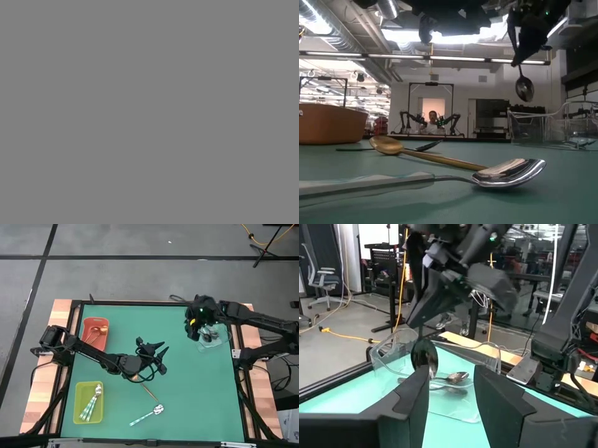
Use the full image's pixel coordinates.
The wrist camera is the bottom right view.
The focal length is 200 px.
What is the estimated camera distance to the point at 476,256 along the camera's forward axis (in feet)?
0.736

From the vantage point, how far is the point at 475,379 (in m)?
0.103

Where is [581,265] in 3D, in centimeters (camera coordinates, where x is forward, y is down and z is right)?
(41.7, -13.8, 25.9)

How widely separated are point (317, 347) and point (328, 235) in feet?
6.973

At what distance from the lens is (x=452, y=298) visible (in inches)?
9.81

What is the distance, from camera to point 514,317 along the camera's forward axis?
3575 millimetres

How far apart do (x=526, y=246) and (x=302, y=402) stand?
3.550 metres

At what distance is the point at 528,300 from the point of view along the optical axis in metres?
3.576

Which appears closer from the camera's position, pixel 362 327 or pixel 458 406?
pixel 458 406

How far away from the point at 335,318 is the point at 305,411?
10.391ft

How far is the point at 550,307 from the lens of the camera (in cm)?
83.1

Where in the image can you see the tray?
(394,351)

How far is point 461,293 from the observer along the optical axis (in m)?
0.239

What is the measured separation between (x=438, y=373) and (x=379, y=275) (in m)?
2.376

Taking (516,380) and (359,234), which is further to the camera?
(359,234)

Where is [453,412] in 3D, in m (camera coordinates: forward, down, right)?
(0.408, 0.154, 0.008)

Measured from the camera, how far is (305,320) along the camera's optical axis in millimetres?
2610

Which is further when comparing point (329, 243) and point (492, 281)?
point (329, 243)
